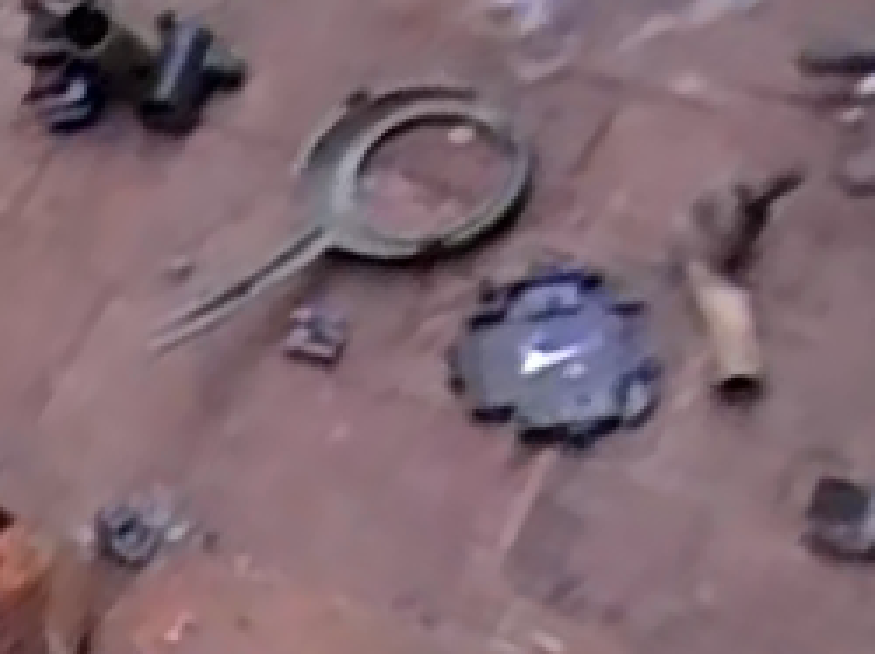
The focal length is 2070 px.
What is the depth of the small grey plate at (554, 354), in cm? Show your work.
Endpoints: (449, 362), (659, 363)
Actual span ~ 10.8 cm
Span in pixels = sqrt((659 - 449)**2 + (363 - 362)**2) = 210 px
Depth = focal length * actual span / span in pixels = 2070 * 10.8 / 210 = 106.5 cm
